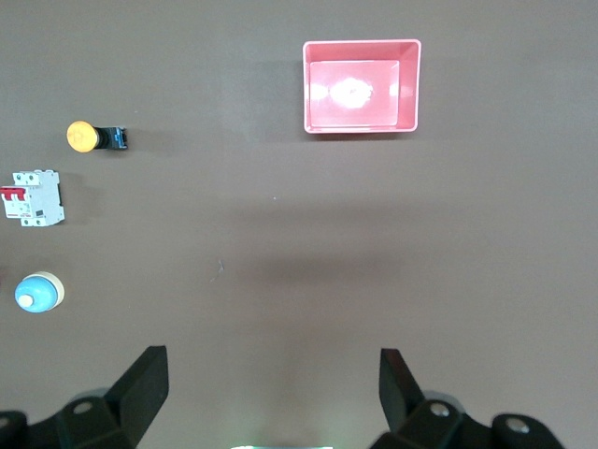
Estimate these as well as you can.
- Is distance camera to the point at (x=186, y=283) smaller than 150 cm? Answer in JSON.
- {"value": true}
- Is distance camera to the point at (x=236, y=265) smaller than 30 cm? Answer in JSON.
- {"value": false}
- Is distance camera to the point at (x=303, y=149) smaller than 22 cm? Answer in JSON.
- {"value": false}
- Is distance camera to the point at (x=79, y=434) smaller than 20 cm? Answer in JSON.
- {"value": true}
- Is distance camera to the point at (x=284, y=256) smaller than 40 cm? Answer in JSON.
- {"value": false}
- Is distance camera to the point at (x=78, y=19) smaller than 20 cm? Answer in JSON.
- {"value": false}
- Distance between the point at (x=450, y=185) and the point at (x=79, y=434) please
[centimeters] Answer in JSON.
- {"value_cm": 54.7}
